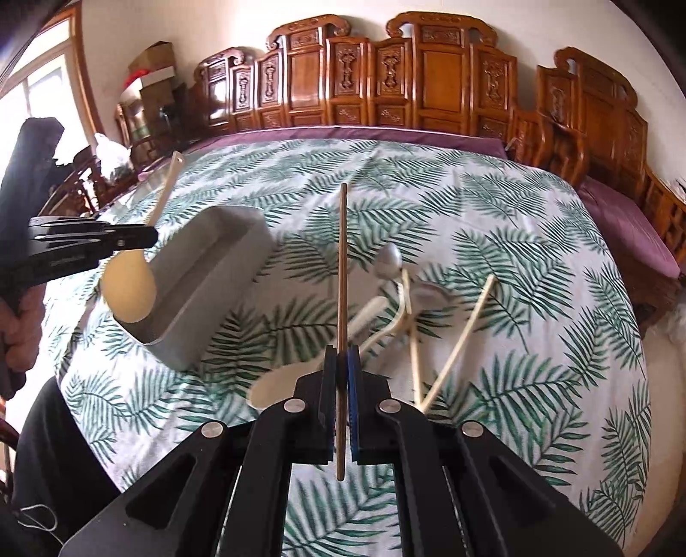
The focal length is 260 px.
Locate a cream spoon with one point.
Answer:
(296, 377)

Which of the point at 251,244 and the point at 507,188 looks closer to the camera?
the point at 251,244

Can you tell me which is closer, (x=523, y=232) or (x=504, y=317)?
(x=504, y=317)

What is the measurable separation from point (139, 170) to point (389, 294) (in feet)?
6.33

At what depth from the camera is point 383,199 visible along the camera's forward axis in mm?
390

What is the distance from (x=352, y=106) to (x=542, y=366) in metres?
1.35

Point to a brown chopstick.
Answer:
[343,257]

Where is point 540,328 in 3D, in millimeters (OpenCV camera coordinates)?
(206, 41, 215)

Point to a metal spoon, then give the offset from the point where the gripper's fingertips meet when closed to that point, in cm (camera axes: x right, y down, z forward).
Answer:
[388,260], offset (4.9, -6.8, 15.5)

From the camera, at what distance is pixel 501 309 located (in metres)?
0.24

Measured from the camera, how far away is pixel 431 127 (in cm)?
100.9

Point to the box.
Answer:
[202, 283]

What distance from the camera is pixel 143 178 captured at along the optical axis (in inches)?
48.09

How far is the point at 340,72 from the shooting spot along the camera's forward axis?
3.287 feet

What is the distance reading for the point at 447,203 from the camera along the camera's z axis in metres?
0.37

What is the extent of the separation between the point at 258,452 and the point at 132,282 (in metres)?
0.20

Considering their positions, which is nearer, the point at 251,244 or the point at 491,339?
the point at 491,339

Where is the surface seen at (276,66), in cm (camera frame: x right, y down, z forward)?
(-37.3, -127.3, 107.3)

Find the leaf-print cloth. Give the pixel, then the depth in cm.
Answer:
(494, 214), 34.9 cm

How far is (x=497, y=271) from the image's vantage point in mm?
273

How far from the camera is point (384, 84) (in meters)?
0.97

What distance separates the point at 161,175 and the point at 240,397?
0.88 meters
